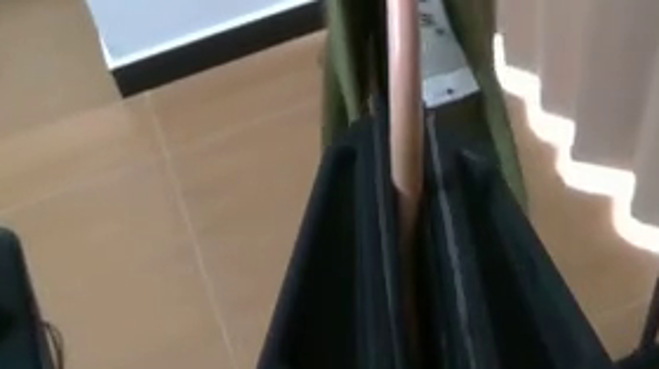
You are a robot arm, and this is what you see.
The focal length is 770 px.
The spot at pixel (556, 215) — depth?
141 cm
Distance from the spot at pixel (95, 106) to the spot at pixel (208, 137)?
38 cm
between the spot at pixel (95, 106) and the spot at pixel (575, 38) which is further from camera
the spot at pixel (95, 106)
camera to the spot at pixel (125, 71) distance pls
198 cm
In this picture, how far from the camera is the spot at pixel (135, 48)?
197 cm
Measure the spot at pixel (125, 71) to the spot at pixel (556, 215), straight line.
116 cm
